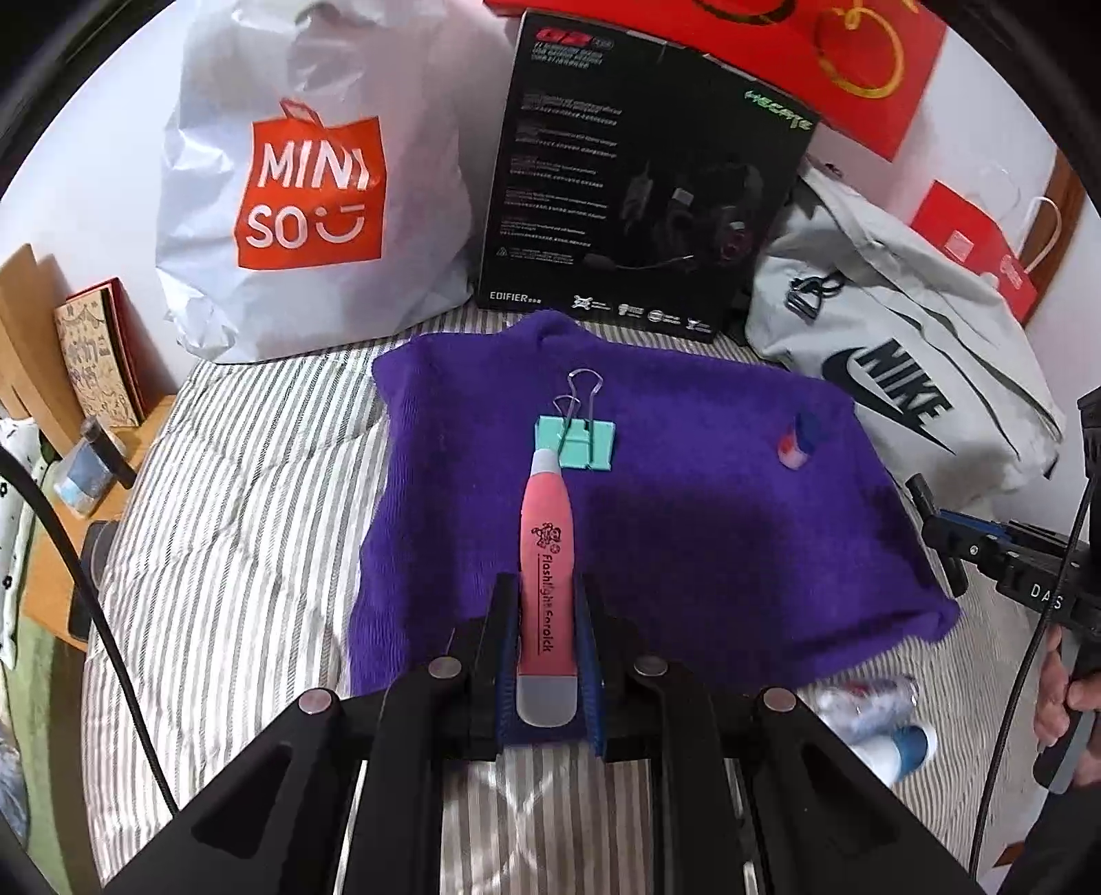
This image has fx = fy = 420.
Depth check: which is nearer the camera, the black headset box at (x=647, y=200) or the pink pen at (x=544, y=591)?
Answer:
the pink pen
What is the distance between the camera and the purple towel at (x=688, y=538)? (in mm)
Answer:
221 millimeters
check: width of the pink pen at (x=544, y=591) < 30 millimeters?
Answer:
yes
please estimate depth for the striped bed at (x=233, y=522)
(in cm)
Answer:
18.4 centimeters
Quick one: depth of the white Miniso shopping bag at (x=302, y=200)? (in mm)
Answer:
148 millimeters
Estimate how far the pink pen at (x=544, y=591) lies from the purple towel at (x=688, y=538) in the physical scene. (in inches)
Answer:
5.2 inches
